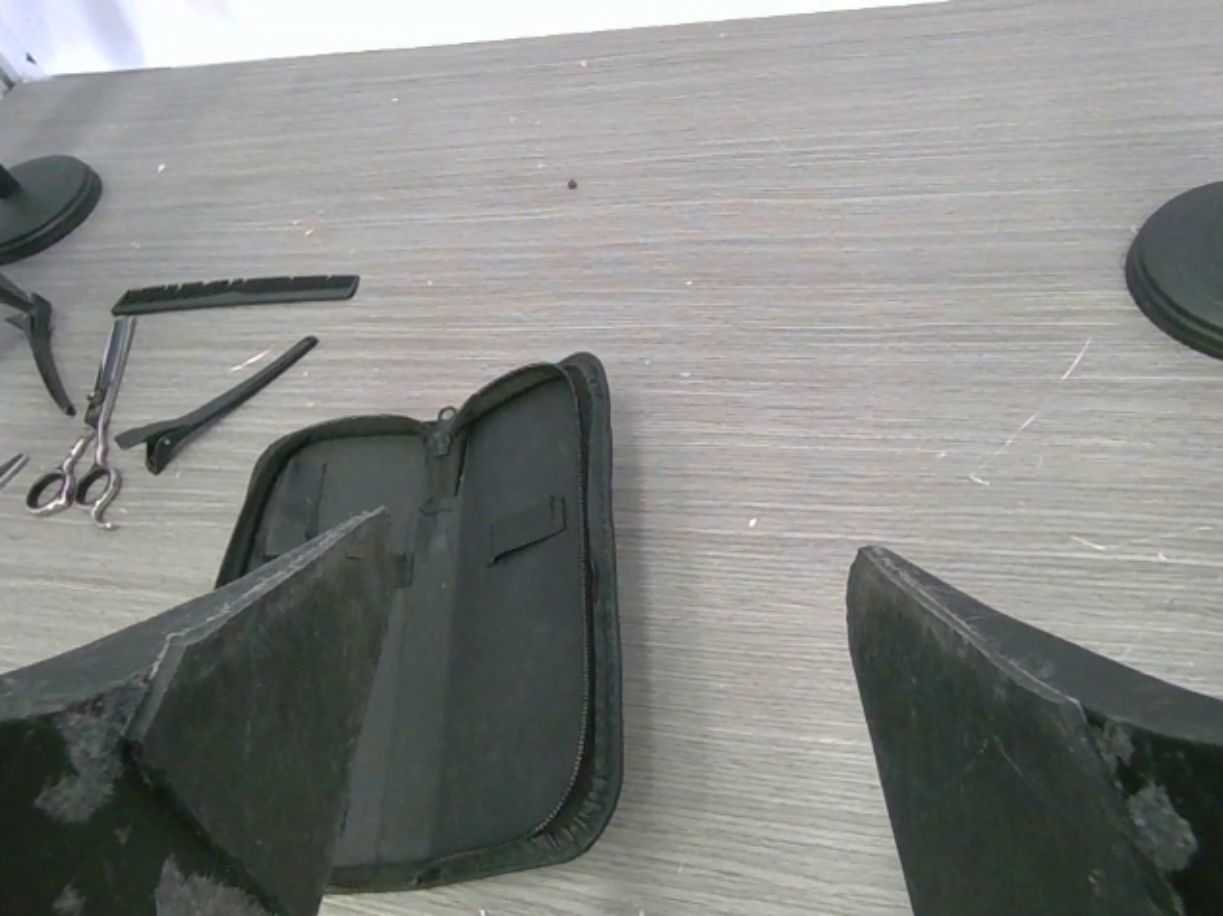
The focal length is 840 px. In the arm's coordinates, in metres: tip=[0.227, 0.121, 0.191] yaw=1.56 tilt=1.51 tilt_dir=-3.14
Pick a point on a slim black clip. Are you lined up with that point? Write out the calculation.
Slim black clip: pixel (170, 433)
Going straight down, the gripper lands at: (725, 814)
Gap right in the picture ≈ -0.278 m
Gap up in the picture ≈ 0.198 m
Picture right, in the arm's axes = (cos(yaw), sin(yaw)) = (cos(1.56), sin(1.56)) = (0.011, 1.000)
Picture up, in the arm's axes = (-sin(yaw), cos(yaw)) = (-1.000, 0.011)
Move = gap right × picture right + gap up × picture up = -0.278 × (0.011, 1.000) + 0.198 × (-1.000, 0.011) = (-0.201, -0.276) m
Target = tip + move = (0.227, 0.121) + (-0.201, -0.276) = (0.026, -0.155) m
Distance to move = √((-0.201)² + (-0.276)²) = 0.341 m
Lined up (within 0.02 m)? 0.341 ≥ 0.02, so no
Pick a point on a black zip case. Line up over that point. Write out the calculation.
Black zip case: pixel (489, 744)
Going straight down, the gripper lands at: (725, 814)
Gap right in the picture ≈ -0.082 m
Gap up in the picture ≈ 0.023 m
Picture right, in the arm's axes = (cos(yaw), sin(yaw)) = (cos(1.56), sin(1.56)) = (0.011, 1.000)
Picture up, in the arm's axes = (-sin(yaw), cos(yaw)) = (-1.000, 0.011)
Move = gap right × picture right + gap up × picture up = -0.082 × (0.011, 1.000) + 0.023 × (-1.000, 0.011) = (-0.024, -0.082) m
Target = tip + move = (0.227, 0.121) + (-0.024, -0.082) = (0.203, 0.039) m
Distance to move = √((-0.024)² + (-0.082)²) = 0.085 m
Lined up to begin with (within 0.02 m)? 0.085 ≥ 0.02, so no
